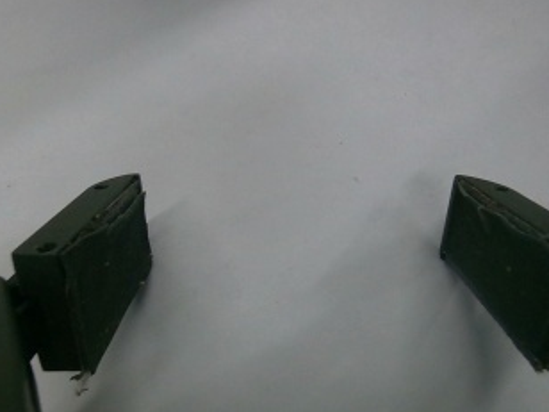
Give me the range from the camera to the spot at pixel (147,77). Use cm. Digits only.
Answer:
12.9
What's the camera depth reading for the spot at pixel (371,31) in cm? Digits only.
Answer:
14.1
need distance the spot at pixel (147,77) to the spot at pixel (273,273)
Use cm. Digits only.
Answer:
7.9
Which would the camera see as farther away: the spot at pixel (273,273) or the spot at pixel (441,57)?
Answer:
spot at pixel (441,57)
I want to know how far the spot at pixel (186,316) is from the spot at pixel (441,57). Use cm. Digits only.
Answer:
12.1
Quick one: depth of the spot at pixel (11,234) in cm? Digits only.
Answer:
10.4
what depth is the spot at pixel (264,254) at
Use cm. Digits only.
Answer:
10.4
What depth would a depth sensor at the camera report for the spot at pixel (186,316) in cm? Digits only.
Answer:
9.6
